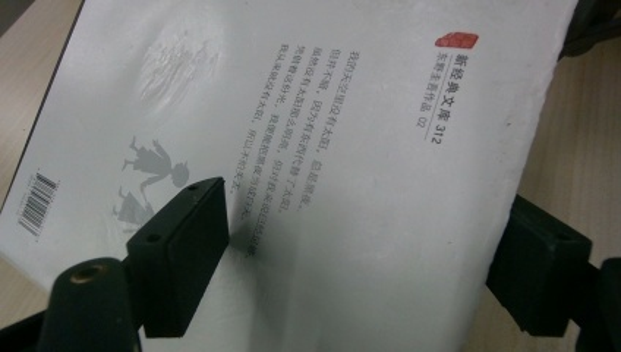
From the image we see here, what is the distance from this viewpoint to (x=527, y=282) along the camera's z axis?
65mm

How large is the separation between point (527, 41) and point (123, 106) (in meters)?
0.14

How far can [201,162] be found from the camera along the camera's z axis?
0.329 feet

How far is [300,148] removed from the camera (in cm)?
9.8

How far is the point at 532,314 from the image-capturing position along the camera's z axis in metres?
0.06

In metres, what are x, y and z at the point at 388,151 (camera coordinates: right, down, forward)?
(0.019, -0.006, 0.078)

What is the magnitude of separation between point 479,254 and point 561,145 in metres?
0.10

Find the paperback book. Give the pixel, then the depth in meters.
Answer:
(315, 147), 0.096 meters

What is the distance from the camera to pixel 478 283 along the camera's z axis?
0.07 metres

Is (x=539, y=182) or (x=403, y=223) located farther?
(x=539, y=182)

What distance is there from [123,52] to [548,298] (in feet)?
0.56

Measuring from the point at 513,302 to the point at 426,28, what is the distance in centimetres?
7.3

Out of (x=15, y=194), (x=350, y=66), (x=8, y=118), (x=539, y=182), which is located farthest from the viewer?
(x=8, y=118)

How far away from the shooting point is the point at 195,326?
0.09 metres

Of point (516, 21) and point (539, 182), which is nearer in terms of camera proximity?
point (516, 21)

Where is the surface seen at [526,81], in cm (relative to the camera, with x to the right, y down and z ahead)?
(4.8, -2.1, 7.0)

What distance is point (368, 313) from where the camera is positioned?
7.2 centimetres

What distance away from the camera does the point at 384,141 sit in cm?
7.9
